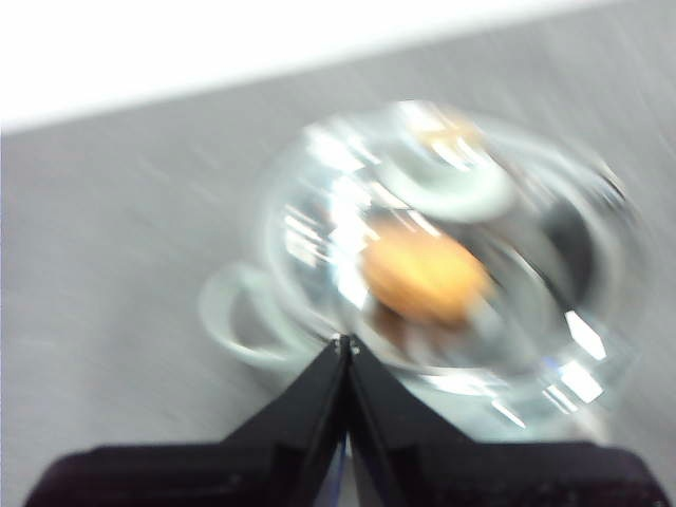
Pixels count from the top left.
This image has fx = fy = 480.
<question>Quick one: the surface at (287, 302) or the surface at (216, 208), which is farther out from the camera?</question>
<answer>The surface at (216, 208).</answer>
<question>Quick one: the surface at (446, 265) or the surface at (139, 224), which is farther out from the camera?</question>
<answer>The surface at (139, 224).</answer>
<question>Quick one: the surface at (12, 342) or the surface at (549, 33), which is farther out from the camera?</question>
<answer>The surface at (549, 33).</answer>
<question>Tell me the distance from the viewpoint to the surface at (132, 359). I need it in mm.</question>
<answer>400 millimetres.</answer>
